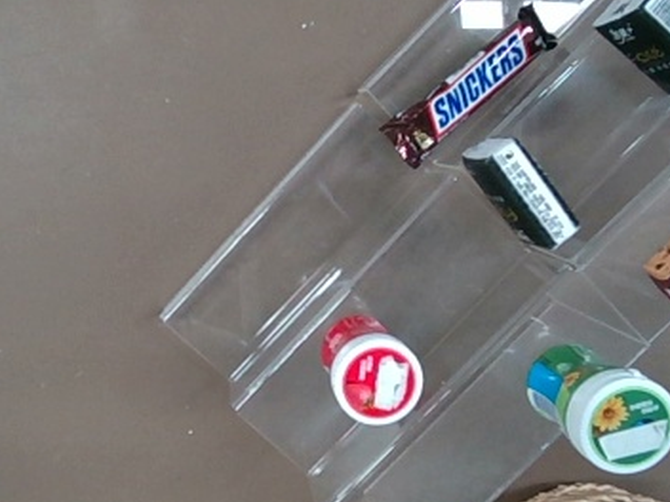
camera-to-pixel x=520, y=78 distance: 577 millimetres
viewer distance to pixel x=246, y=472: 610 millimetres
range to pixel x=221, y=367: 597 millimetres
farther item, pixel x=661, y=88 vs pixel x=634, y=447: pixel x=661, y=88
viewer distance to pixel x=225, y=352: 596 millimetres
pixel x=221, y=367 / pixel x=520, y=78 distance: 315 millimetres
